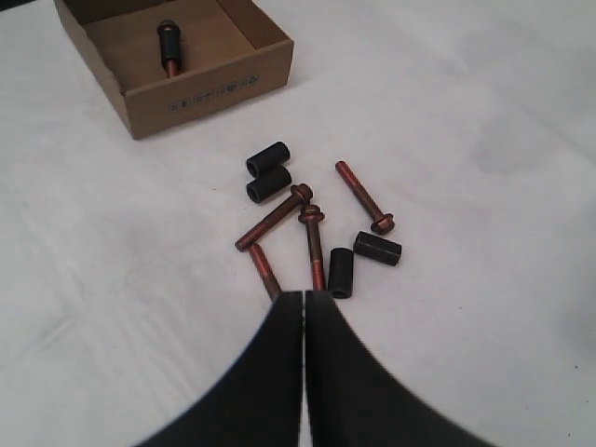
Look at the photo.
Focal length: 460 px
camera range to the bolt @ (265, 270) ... 32.5 cm
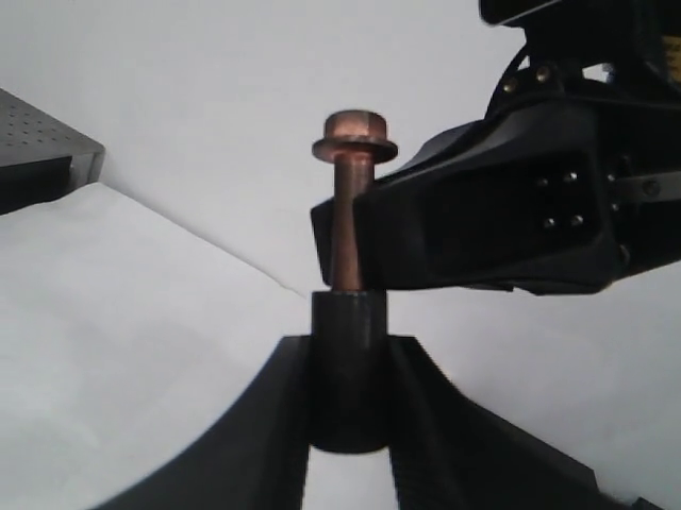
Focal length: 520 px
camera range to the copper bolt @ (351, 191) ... 12.2 cm
